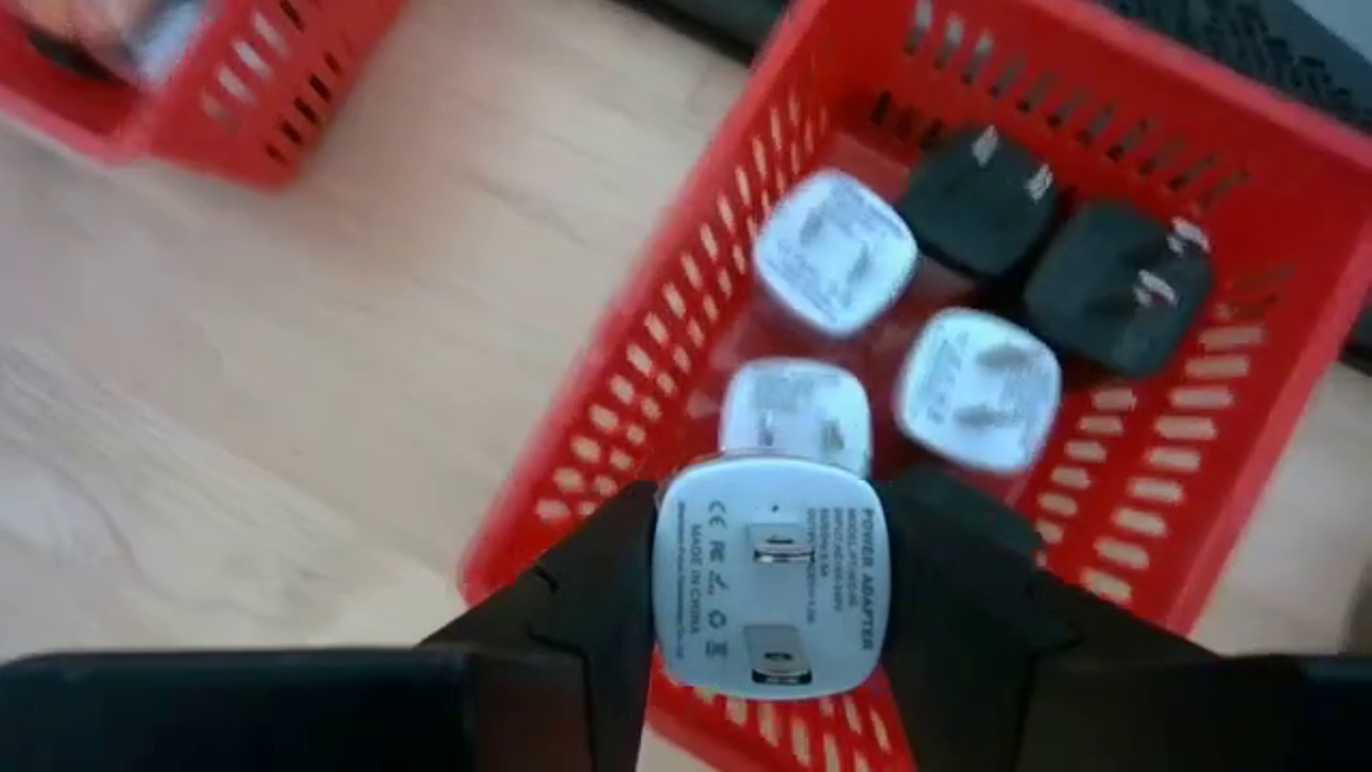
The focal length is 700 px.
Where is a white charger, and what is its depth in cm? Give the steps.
Location: (978, 389)
Edges: (910, 356), (1052, 427)
Apparent size = sqrt((1052 - 910)**2 + (427 - 356)**2) = 159 px
True size ~ 3.0 cm
Distance = focal length * true size / apparent size = 700 * 3.0 / 159 = 13.2 cm
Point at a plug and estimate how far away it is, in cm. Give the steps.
Location: (768, 543)
Edges: (770, 457), (770, 698)
Apparent size = 698 - 457 = 241 px
True size ~ 2.9 cm
Distance = focal length * true size / apparent size = 700 * 2.9 / 241 = 8.4 cm
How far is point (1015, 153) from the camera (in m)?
0.142
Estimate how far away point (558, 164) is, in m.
0.186
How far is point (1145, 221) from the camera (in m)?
0.135
